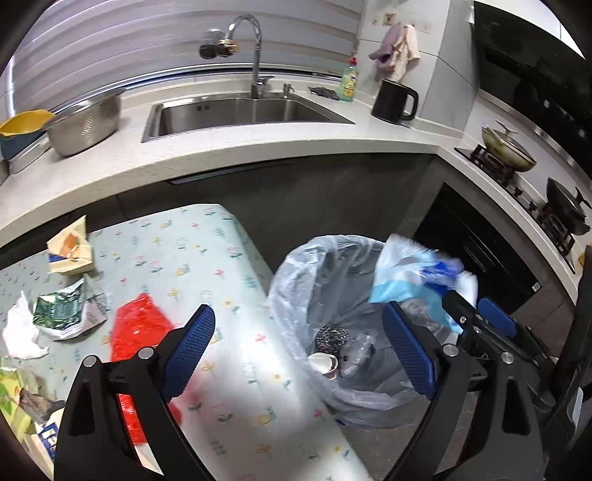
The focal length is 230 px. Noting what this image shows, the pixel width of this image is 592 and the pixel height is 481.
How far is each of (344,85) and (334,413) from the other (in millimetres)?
1091

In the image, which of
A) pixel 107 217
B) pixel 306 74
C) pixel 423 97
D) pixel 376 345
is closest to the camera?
pixel 107 217

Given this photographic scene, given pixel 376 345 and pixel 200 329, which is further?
pixel 376 345

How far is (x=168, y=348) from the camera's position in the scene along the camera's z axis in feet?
0.245

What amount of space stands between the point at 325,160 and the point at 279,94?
50.4 cm

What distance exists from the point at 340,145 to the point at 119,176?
0.465 metres

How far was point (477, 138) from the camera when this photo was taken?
36.45 inches

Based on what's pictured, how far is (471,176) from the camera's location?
2.031ft

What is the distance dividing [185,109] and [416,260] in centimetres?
84.3

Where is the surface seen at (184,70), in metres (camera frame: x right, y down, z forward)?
(-0.438, -0.659, 0.619)

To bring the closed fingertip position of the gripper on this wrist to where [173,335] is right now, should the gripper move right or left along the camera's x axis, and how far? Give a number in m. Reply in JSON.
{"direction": "left", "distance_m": 0.054}

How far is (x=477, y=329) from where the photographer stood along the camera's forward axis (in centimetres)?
9.8

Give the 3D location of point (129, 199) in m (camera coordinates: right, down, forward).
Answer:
(-0.310, -0.076, 0.334)

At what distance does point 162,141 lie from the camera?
1.210 ft

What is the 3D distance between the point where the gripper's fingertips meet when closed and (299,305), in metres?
0.149

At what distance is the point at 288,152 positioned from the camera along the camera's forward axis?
0.440 metres

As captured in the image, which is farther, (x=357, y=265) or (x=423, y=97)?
(x=423, y=97)

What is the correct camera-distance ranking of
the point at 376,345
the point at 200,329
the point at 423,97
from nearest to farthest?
1. the point at 200,329
2. the point at 376,345
3. the point at 423,97

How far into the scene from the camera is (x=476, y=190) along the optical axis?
24.84 inches

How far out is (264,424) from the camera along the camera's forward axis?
15.6cm

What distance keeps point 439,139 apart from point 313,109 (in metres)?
0.574

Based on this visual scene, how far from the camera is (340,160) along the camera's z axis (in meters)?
0.545

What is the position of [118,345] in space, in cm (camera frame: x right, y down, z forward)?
(-15.0, 8.9, 13.2)

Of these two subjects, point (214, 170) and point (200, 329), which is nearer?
point (200, 329)

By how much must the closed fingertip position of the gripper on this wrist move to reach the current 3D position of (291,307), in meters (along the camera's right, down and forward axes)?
(-0.006, 0.040, 0.114)

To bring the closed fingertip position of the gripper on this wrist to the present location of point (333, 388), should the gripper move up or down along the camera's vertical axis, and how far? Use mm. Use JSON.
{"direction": "down", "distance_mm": 108}

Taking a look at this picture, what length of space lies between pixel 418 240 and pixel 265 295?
36.15 inches
